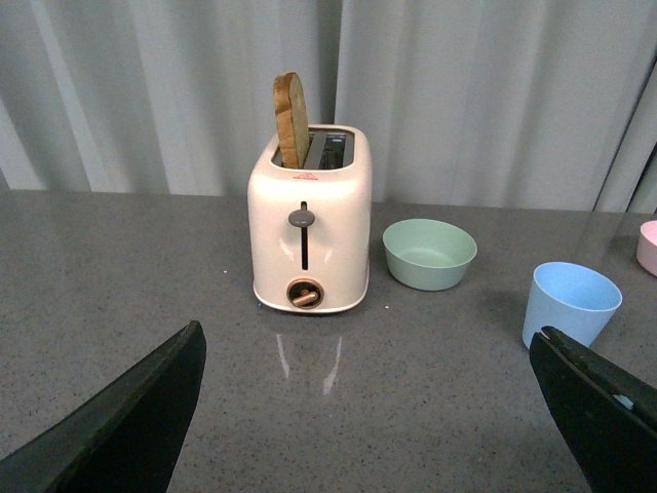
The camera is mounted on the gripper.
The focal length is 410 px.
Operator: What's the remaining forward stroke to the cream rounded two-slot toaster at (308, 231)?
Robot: 0.270 metres
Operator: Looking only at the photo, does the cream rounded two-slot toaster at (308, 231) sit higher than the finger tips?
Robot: yes
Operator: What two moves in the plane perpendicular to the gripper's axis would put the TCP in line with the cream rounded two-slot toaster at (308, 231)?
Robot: left 0.027 metres / down 0.108 metres
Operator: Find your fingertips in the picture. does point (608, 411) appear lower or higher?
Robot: lower
